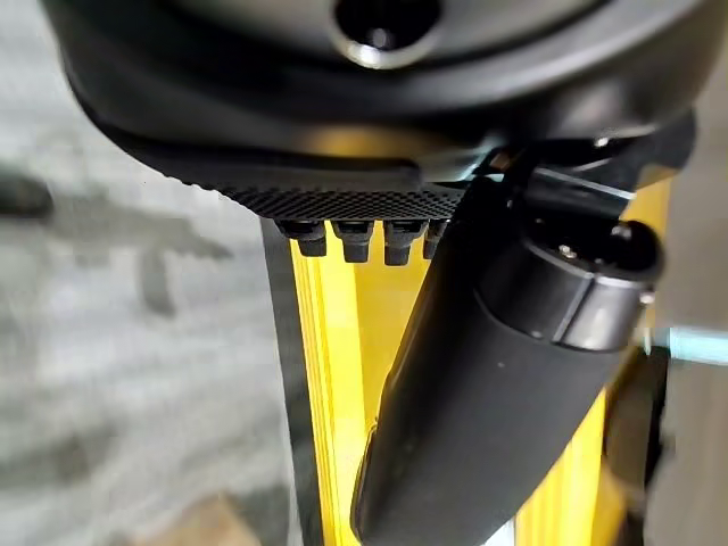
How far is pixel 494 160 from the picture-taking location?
0.063 meters

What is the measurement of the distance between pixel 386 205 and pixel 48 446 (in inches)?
29.52

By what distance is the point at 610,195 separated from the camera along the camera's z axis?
63mm

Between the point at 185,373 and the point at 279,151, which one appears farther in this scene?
the point at 185,373

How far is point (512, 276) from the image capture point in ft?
0.218

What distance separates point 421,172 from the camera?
0.066 meters

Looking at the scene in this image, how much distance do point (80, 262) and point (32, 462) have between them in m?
0.323

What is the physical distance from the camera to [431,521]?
0.338ft

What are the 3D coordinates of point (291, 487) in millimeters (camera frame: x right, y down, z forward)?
(-232, 524, 907)

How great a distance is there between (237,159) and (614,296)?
0.073 m

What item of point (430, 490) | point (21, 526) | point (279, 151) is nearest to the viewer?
point (279, 151)

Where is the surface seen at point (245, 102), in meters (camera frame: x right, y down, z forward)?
(-0.020, -0.027, 0.051)

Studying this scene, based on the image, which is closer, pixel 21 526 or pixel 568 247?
pixel 568 247

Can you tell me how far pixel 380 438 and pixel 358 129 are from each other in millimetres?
88

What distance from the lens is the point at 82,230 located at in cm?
54.4

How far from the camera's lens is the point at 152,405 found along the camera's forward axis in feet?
2.131

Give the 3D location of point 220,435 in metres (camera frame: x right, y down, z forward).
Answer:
(-0.348, 0.320, 0.751)

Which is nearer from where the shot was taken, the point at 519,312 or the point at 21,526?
the point at 519,312

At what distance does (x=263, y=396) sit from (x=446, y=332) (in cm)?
82.8

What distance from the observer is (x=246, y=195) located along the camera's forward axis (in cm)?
8.6

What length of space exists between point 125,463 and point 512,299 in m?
0.812

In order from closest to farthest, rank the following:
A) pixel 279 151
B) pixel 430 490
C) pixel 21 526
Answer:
1. pixel 279 151
2. pixel 430 490
3. pixel 21 526

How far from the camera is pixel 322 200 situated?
3.61 inches
